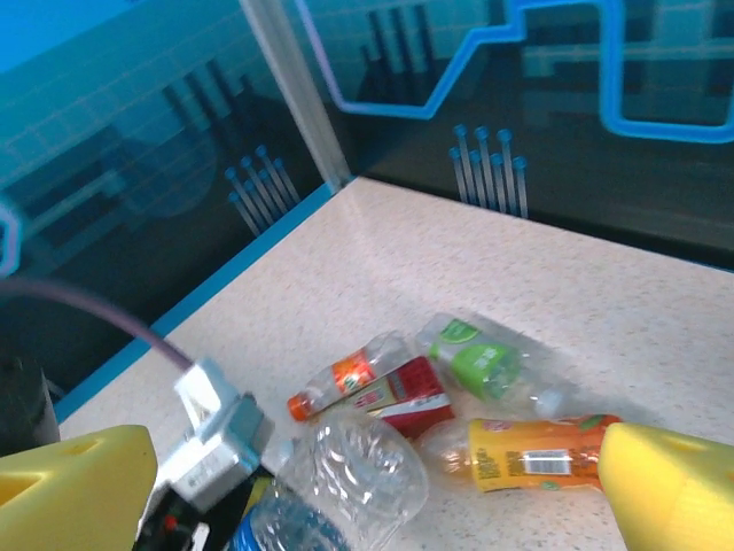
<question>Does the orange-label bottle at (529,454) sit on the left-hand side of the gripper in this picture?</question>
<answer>no</answer>
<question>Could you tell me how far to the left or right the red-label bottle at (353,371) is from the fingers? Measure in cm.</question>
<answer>left: 1.9 cm</answer>
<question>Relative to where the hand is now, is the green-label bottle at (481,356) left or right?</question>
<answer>right</answer>
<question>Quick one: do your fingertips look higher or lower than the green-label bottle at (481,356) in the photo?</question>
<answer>lower</answer>
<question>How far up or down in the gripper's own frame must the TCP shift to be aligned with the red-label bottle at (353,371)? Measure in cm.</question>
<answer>down: 23.2 cm</answer>
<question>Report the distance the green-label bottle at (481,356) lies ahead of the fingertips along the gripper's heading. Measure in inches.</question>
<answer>11.7 in</answer>
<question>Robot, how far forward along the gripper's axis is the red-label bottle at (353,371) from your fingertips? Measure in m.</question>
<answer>0.325 m</answer>
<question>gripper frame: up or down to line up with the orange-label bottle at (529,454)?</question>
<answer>down</answer>
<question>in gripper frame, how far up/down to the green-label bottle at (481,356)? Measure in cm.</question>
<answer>down: 19.2 cm</answer>
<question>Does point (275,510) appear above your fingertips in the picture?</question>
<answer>no</answer>
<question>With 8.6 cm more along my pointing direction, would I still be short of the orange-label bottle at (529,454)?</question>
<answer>yes</answer>
